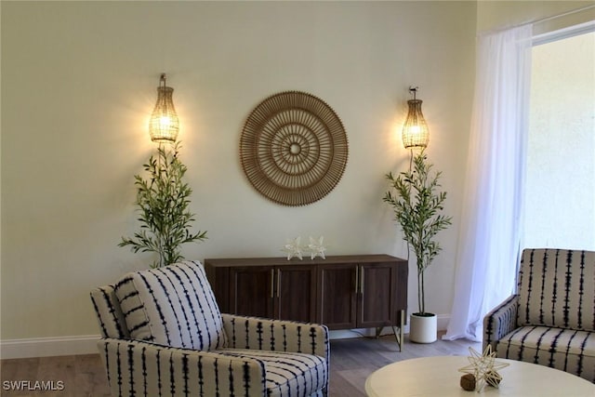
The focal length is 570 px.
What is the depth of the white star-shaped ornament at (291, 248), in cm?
425.0
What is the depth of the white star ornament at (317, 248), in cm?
429.7
